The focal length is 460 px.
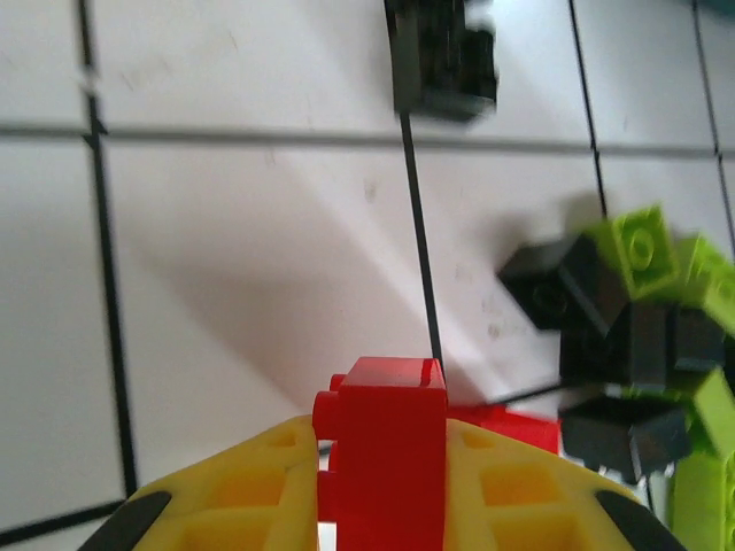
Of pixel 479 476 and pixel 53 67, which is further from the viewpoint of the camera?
pixel 53 67

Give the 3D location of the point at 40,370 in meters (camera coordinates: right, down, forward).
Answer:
(-0.082, 0.023, 0.114)

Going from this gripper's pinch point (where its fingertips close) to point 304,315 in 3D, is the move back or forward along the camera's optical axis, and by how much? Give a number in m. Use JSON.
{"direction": "forward", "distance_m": 0.050}

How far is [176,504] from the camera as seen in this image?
61mm

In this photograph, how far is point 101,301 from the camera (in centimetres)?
12.1

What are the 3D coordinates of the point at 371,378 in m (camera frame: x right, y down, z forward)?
(0.001, 0.018, 0.083)

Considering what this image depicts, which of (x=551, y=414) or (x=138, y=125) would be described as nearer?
(x=138, y=125)

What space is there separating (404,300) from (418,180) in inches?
1.74

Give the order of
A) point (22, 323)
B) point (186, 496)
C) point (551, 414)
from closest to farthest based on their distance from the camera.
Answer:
point (186, 496), point (22, 323), point (551, 414)

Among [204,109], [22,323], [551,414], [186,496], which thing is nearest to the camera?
[186,496]

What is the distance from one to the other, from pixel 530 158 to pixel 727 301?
10.5 cm

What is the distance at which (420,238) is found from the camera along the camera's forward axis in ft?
0.538

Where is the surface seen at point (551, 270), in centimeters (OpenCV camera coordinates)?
(6.2, -0.3, 15.1)

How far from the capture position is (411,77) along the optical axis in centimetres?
15.4

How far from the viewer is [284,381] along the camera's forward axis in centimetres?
13.9

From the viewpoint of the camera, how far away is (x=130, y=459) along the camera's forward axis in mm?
120

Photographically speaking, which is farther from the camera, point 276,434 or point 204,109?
point 204,109

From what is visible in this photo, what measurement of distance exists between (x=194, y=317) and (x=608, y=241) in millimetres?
152

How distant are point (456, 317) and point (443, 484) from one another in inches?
3.83

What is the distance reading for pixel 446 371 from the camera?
16.3 cm

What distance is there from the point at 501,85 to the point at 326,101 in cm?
8.0

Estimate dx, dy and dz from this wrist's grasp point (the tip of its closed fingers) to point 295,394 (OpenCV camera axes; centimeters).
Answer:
(-2.3, 0.2, 4.6)

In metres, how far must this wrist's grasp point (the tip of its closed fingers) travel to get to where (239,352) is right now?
0.057

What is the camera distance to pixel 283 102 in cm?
14.8

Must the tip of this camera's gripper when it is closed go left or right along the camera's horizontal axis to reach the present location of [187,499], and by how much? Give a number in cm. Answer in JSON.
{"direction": "left", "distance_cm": 2.7}

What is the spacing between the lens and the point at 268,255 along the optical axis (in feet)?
0.462

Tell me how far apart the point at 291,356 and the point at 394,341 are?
0.036 meters
